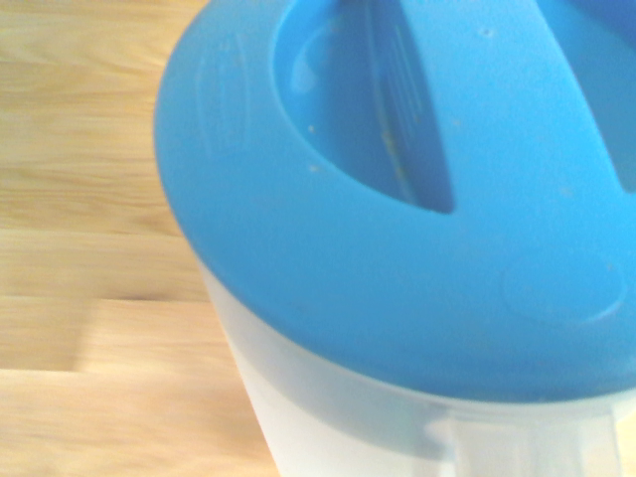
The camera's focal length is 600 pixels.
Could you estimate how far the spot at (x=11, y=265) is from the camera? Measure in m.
0.417 m.
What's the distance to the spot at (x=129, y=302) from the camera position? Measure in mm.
405 mm.
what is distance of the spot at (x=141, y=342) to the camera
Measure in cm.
39.6 cm.
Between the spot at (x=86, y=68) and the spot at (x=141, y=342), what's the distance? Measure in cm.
23.5 cm.
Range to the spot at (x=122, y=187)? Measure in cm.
44.5 cm.
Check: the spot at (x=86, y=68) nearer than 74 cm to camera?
Yes.
